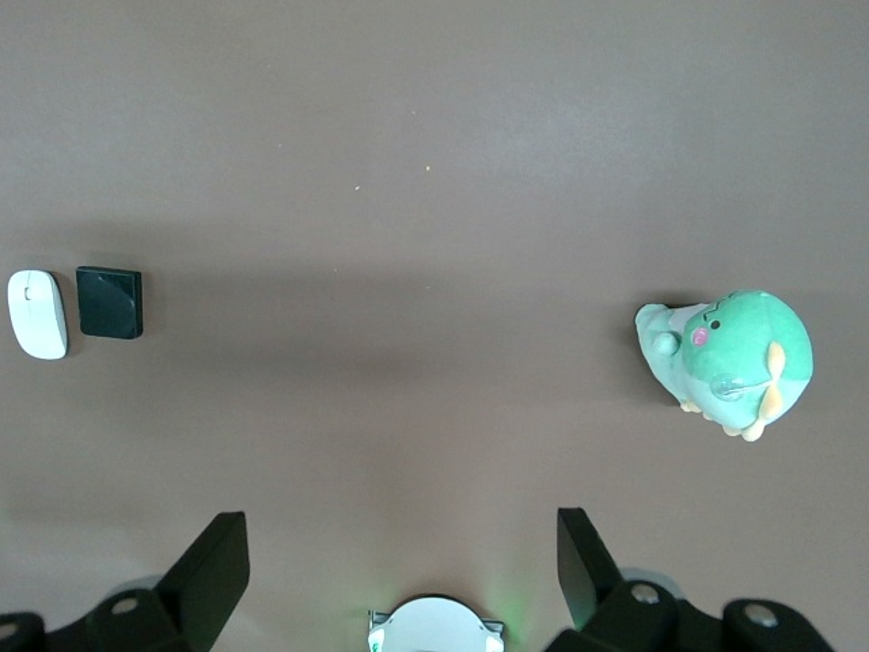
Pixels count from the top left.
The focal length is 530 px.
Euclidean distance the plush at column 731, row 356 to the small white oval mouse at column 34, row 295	767mm
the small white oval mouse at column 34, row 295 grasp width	65mm
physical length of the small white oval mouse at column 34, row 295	112mm
